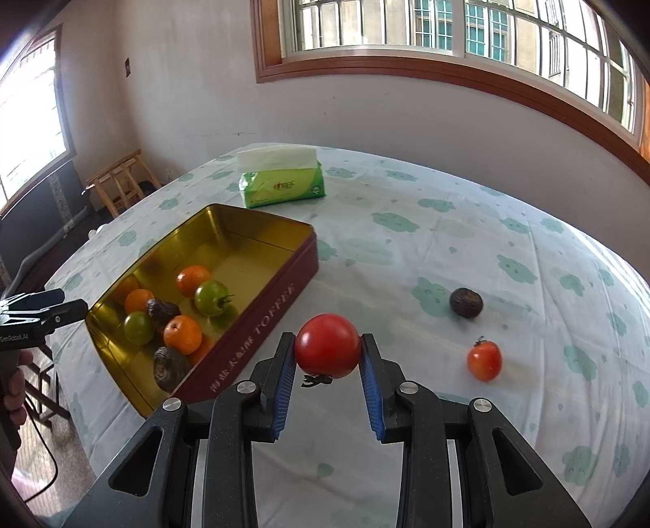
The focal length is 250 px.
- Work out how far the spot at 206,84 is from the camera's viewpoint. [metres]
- About 0.947 m from the camera.
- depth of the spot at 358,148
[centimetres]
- Roughly 79.4 cm from the viewpoint.
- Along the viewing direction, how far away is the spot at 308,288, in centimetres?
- About 26.3 cm from the camera.
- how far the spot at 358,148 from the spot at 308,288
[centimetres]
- roughly 71.6 cm
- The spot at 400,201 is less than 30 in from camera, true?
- Yes
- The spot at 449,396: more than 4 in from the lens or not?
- Yes
